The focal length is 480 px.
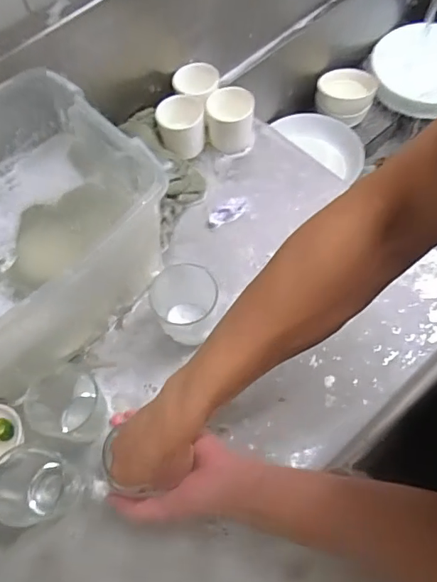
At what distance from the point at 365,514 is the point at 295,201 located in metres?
0.457

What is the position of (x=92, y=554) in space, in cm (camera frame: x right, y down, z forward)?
(-14.1, 29.7, 50.4)

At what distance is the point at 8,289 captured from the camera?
52.9cm

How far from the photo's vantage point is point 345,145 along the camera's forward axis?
100.1 centimetres

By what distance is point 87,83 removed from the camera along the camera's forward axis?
2.436 ft

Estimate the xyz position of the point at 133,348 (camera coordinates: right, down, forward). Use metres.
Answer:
(-0.112, 0.080, 0.619)

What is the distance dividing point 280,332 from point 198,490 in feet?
0.565

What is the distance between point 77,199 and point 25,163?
0.093 meters

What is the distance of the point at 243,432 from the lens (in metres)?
0.558

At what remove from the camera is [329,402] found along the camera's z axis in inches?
22.44

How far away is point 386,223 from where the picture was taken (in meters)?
0.333

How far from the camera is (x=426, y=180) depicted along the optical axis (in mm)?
322

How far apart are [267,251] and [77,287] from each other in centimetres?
29.8

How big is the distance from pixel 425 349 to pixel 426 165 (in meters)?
0.333

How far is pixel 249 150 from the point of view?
2.473ft

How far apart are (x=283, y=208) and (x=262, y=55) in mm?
334

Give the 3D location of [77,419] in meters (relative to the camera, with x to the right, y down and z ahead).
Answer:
(-0.169, 0.158, 0.557)

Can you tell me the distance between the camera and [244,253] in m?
0.679
